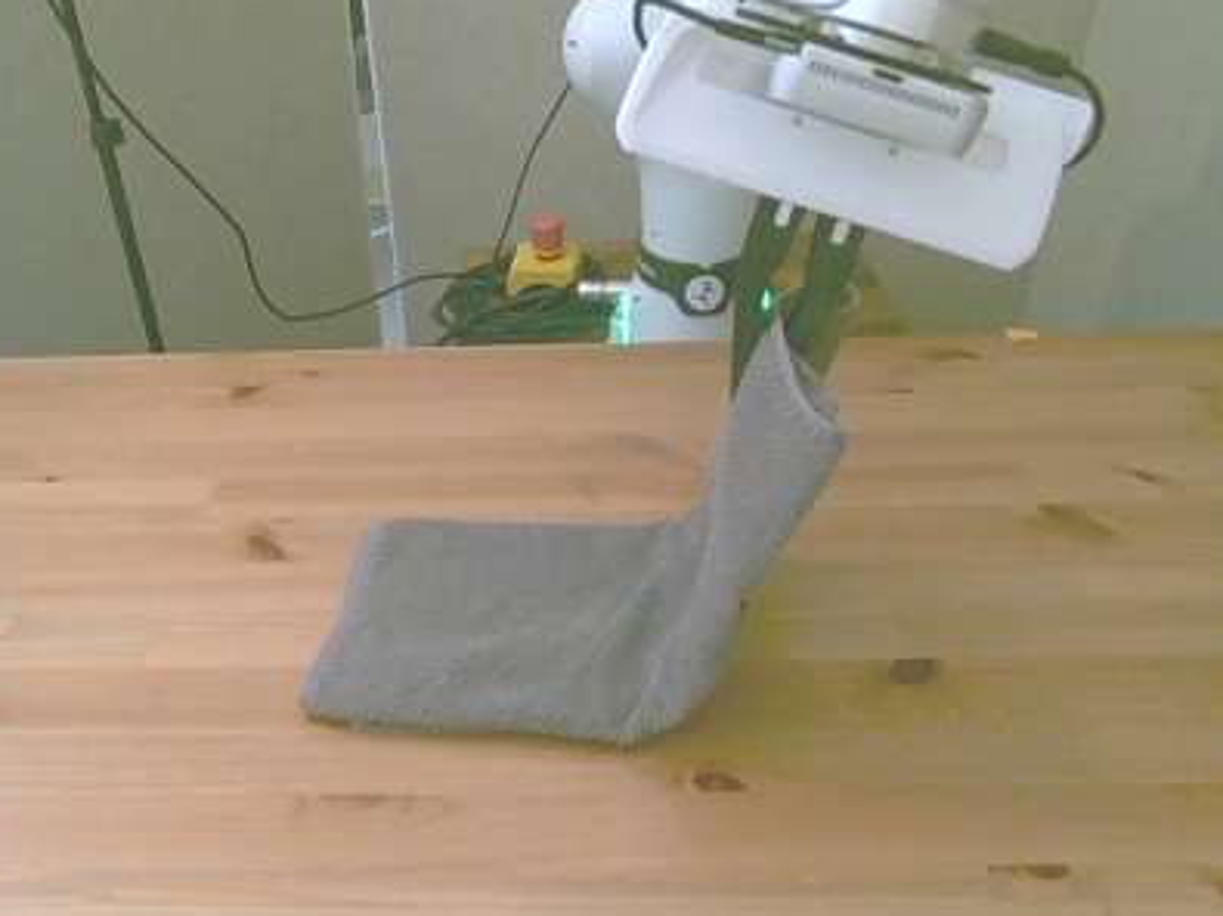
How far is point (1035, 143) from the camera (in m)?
0.53
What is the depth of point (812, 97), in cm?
53.3
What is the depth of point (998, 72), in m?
0.53
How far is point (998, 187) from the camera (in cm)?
53.3
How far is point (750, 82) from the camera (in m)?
0.53
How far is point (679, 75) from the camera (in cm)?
53.5
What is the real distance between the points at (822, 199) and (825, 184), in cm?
0.7
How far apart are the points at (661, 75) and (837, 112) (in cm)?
8.0
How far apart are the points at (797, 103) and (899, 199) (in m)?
0.06
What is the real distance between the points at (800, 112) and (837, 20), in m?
0.04
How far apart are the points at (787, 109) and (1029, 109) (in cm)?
10.3
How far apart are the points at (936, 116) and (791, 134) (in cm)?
6.3
